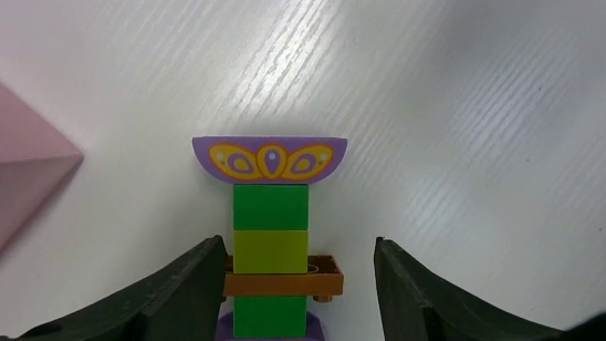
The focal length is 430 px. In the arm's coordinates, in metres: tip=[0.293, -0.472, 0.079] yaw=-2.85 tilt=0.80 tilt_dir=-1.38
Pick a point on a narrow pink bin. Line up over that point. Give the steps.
Narrow pink bin: at (16, 157)
Where the gripper would land: (294, 232)
Offset right in the image ≈ -0.094 m
Offset up in the image ≈ 0.031 m
Image right, in the arm's axes = (cos(yaw), sin(yaw)) = (cos(-2.85), sin(-2.85)) = (-0.958, -0.287)
Image up, in the arm's axes = (-sin(yaw), cos(yaw)) = (0.287, -0.958)
Move = offset right × image right + offset up × image up = -0.094 × (-0.958, -0.287) + 0.031 × (0.287, -0.958) = (0.099, -0.003) m
New position = tip + move = (0.293, -0.472) + (0.099, -0.003) = (0.392, -0.475) m
Length of the move = √(0.099² + (-0.003)²) = 0.099 m
Lined up to begin with (within 0.02 m)? 0.099 ≥ 0.02, so no
